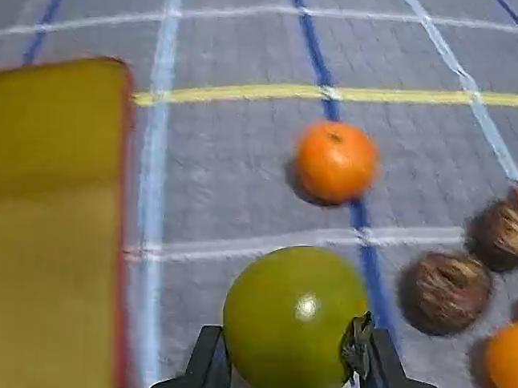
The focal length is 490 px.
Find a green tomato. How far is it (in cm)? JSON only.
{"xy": [294, 323], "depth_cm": 11.6}
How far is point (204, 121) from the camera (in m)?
0.281
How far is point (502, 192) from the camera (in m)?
0.265
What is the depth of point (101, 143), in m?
0.261
